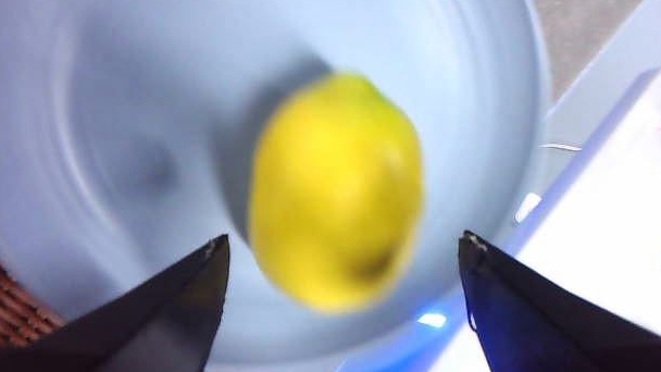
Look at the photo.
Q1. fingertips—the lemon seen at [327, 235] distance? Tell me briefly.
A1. The fingertips are 60 millimetres from the lemon seen at [327, 235].

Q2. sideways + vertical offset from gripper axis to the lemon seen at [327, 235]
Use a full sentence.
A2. The gripper should go 7 millimetres to the left and 27 millimetres down.

